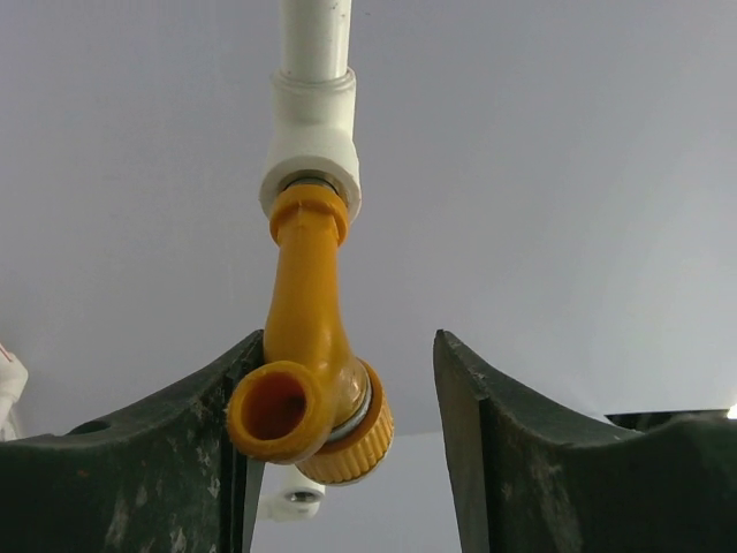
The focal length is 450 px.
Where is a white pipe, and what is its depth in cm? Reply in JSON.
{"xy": [316, 25], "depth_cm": 14.9}
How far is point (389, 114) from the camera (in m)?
0.535
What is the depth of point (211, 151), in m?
0.524
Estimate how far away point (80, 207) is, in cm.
52.2
